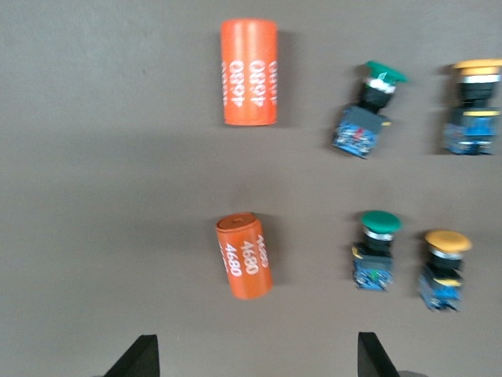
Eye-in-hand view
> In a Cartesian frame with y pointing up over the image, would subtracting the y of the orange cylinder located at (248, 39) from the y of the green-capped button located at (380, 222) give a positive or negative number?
negative
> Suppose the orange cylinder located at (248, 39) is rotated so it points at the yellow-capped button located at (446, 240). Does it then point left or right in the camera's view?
right
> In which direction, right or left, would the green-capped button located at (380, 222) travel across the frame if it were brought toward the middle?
left
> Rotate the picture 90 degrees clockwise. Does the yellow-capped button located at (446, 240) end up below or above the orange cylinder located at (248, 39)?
below
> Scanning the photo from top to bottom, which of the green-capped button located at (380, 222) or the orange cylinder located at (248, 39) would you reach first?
the orange cylinder
